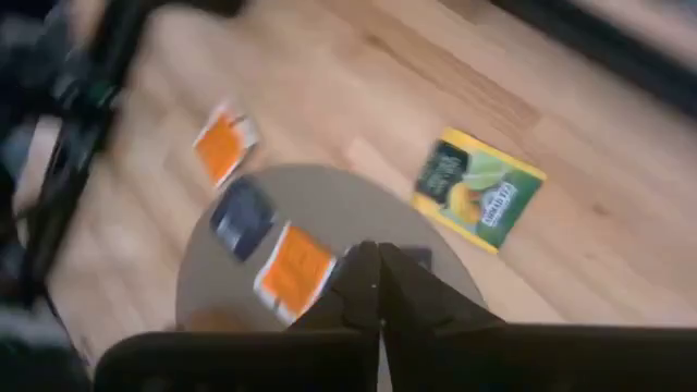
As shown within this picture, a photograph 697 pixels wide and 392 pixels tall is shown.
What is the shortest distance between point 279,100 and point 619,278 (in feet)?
0.984

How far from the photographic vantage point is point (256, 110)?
35.4 centimetres

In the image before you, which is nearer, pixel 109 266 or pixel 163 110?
pixel 163 110

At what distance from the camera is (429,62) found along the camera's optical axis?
0.871 ft

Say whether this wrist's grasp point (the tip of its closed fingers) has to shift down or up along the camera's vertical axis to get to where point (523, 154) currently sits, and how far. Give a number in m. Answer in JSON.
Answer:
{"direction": "up", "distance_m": 0.048}

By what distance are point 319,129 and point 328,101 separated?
0.082 ft

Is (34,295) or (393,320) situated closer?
(393,320)

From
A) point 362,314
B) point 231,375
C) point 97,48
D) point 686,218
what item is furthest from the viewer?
point 97,48

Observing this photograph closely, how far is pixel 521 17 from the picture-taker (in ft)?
0.765

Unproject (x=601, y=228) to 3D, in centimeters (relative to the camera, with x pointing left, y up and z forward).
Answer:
(-16.0, -1.9, 21.8)

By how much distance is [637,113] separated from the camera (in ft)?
0.676

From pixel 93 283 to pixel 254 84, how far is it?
43.3 centimetres

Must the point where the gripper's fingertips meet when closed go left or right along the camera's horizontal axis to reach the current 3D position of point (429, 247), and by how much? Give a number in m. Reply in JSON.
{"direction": "right", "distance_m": 0.055}

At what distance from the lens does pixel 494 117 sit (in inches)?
9.66

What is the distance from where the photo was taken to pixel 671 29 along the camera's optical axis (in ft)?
0.615

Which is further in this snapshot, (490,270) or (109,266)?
(109,266)

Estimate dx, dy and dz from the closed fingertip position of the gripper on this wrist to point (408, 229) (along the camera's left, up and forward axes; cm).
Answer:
(-4.0, -0.6, 17.1)

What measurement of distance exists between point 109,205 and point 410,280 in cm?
55.5

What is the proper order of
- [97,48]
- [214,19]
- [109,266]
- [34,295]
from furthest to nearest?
1. [34,295]
2. [109,266]
3. [97,48]
4. [214,19]

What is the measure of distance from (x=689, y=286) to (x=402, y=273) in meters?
0.220

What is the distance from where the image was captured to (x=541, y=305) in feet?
0.776

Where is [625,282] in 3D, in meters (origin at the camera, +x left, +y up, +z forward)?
(-0.172, -0.052, 0.213)

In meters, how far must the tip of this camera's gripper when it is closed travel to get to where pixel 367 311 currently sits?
0.046

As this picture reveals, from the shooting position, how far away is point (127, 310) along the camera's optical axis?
496 mm

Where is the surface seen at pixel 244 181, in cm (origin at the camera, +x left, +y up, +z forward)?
(10.3, 1.7, 36.2)

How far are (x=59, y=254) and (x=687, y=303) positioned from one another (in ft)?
2.590

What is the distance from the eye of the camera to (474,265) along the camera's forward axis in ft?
0.844
